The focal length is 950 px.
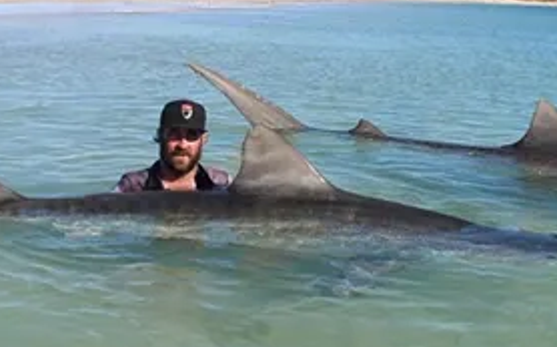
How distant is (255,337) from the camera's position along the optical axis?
565 centimetres

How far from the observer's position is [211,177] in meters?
8.23

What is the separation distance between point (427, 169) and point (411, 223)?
4.14 metres

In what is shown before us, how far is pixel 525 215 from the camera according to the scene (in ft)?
29.9

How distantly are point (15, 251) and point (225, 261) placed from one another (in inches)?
61.7

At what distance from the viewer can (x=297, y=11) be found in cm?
5843

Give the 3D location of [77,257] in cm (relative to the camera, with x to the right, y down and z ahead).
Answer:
(-147, 61, 693)

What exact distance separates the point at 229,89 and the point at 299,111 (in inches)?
255

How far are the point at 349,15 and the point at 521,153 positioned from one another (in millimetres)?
48959

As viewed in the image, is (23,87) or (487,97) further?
(487,97)

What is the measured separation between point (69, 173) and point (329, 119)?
20.9 feet

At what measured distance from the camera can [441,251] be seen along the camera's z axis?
273 inches

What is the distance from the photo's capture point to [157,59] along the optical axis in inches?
956

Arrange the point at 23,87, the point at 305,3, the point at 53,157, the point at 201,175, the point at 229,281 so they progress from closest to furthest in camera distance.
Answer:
the point at 229,281 < the point at 201,175 < the point at 53,157 < the point at 23,87 < the point at 305,3

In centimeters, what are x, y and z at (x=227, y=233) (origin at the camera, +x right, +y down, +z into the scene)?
(-38, 44, 704)

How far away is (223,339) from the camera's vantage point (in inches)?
221

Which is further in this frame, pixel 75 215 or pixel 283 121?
pixel 283 121

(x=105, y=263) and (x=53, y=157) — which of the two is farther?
(x=53, y=157)

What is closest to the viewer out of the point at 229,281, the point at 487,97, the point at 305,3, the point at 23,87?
the point at 229,281

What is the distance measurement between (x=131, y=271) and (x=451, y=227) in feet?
7.83

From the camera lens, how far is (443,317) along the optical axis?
6.08 meters

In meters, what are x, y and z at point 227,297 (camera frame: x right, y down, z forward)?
(-0.34, 0.82, 6.30)

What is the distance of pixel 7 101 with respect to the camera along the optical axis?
15.3 m
